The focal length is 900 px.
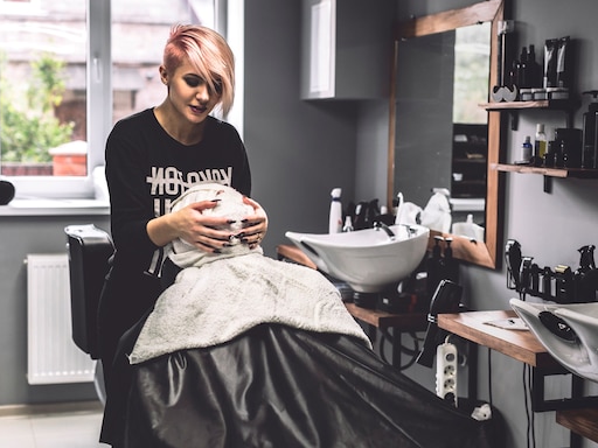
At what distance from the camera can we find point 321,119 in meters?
4.35

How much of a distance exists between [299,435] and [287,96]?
8.64 ft

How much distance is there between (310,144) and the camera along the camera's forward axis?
4345 millimetres

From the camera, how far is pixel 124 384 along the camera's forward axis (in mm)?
2256

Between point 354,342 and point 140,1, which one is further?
point 140,1

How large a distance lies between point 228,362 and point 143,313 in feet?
1.85

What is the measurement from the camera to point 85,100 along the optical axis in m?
4.45

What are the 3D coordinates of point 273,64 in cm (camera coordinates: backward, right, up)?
(-428, -12, 75)

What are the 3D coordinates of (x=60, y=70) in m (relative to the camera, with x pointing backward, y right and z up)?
(-4.41, -1.17, 0.75)

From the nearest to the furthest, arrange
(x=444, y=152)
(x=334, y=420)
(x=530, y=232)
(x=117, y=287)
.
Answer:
1. (x=334, y=420)
2. (x=117, y=287)
3. (x=530, y=232)
4. (x=444, y=152)

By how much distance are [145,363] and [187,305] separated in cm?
17

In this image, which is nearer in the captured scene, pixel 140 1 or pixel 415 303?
pixel 415 303

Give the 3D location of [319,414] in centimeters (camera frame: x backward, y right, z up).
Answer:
(-195, 4, -41)

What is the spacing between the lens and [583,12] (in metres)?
2.72

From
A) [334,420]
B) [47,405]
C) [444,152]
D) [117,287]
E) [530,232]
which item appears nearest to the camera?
[334,420]

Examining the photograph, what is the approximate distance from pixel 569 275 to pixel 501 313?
27 cm

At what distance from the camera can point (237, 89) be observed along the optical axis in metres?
4.26

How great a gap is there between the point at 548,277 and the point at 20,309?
2458 mm

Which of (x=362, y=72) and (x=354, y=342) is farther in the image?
(x=362, y=72)

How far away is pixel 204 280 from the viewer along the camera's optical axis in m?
2.18

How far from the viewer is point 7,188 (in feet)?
13.4

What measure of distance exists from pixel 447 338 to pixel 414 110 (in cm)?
126

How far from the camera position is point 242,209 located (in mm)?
2286
